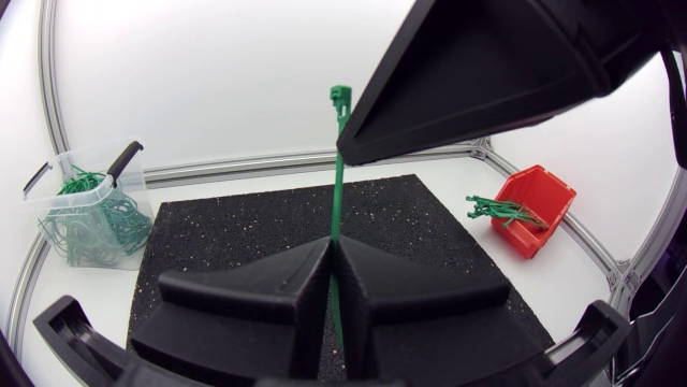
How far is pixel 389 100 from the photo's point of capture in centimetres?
6.8

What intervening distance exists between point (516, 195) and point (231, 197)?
2.094ft

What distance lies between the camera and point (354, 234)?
41.1 centimetres

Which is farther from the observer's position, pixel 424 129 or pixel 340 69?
pixel 340 69

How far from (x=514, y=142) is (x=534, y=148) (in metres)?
0.082

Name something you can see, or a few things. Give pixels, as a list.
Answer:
- green cable tie (335, 194)

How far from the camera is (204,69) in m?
0.443

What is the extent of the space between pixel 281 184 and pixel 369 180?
0.668 ft

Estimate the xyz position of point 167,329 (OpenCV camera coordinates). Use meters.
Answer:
(-0.031, 0.028, 0.030)

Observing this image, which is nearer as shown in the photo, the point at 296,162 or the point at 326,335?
the point at 326,335

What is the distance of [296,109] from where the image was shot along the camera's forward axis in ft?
1.834

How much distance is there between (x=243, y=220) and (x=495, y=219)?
0.505 metres

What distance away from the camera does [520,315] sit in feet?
0.821

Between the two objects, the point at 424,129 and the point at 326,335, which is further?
the point at 326,335

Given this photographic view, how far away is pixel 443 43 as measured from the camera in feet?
0.168

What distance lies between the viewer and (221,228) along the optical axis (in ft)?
1.292

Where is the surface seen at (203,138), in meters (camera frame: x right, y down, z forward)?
(-0.313, -0.090, 0.523)

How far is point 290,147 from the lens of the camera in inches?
23.93
